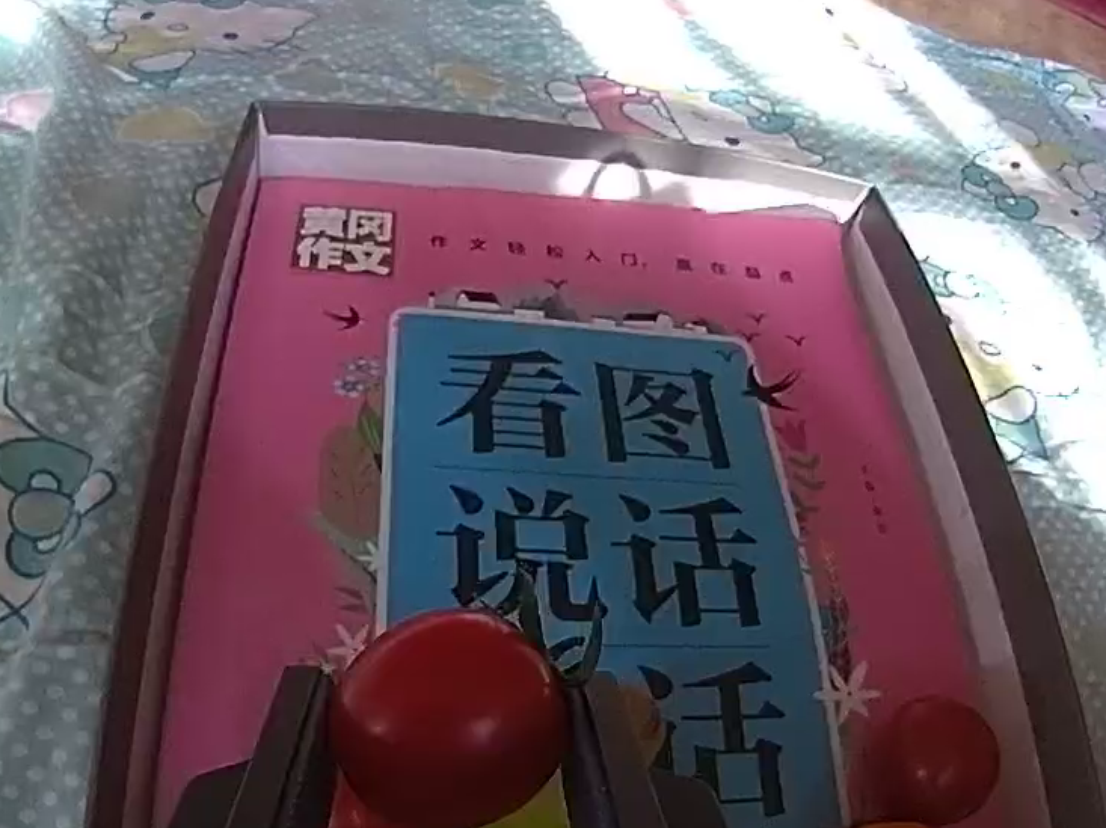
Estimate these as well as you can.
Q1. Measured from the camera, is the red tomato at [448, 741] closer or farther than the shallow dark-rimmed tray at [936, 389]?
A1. Closer.

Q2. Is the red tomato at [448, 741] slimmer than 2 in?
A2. Yes.

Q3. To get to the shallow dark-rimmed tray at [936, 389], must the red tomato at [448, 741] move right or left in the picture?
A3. Right.

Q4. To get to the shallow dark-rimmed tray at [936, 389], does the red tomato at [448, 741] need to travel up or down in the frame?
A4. Up.

